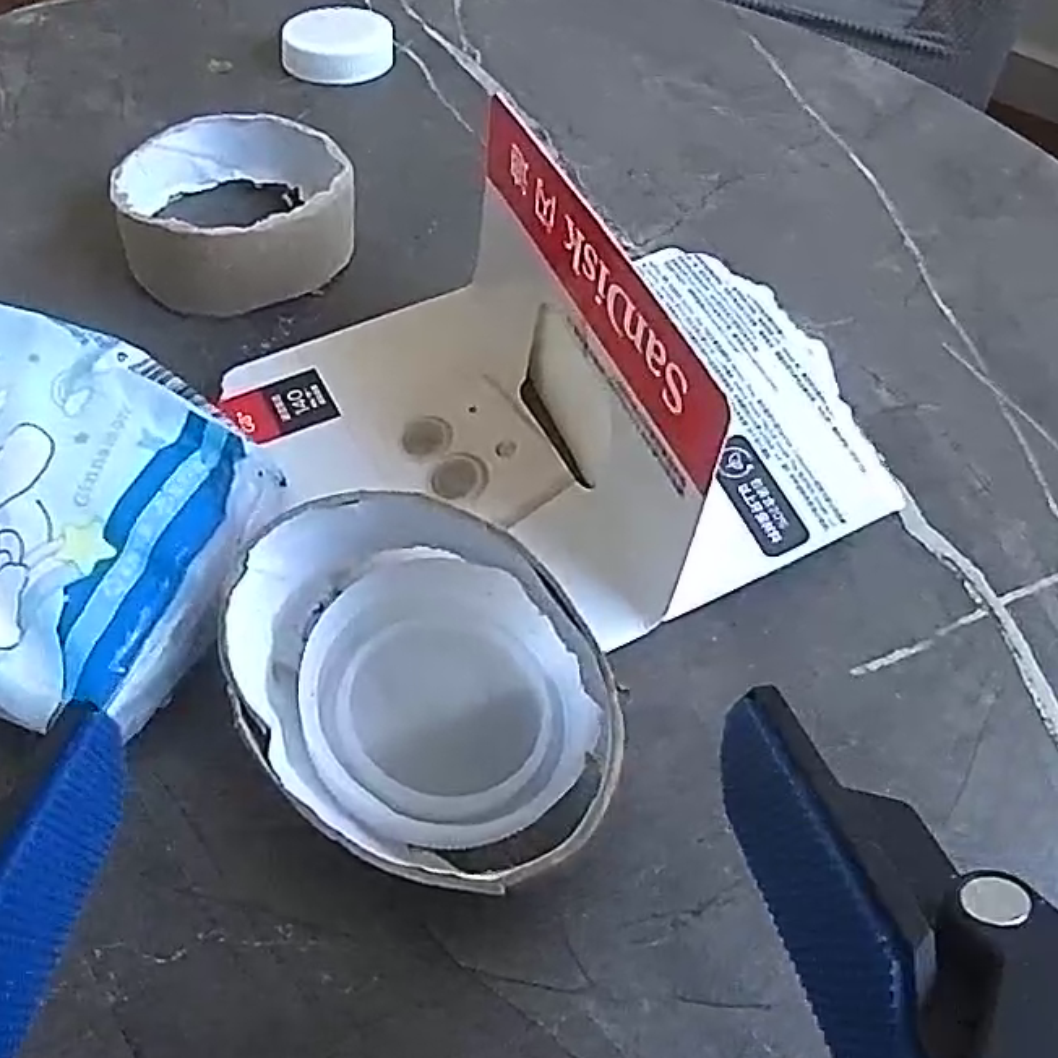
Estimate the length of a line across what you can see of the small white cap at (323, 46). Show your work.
True size ≈ 3.1 cm
Edges: (279, 46), (395, 46)
Apparent size = 395 - 279 = 116 px
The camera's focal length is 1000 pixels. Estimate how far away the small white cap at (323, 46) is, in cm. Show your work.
Depth = focal length × true size / apparent size = 1000 × 3.1 / 116 = 26.7 cm
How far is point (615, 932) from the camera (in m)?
0.117
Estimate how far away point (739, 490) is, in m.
0.160
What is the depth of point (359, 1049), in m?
0.106
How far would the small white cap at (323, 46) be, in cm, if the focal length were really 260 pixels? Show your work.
Depth = focal length × true size / apparent size = 260 × 3.1 / 116 = 6.9 cm
